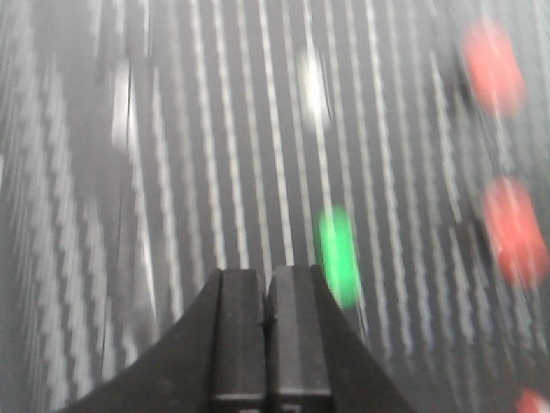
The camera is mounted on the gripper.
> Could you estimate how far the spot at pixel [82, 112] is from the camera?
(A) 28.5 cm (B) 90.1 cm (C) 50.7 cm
A
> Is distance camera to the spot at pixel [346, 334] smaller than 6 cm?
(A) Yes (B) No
B
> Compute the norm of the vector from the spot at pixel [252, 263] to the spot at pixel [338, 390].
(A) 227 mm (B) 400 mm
A
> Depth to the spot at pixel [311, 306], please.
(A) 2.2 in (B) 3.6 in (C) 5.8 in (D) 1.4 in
B
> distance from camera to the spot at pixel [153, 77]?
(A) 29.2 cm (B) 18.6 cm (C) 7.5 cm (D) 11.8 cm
A
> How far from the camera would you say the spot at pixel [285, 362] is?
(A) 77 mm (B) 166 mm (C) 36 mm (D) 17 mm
A
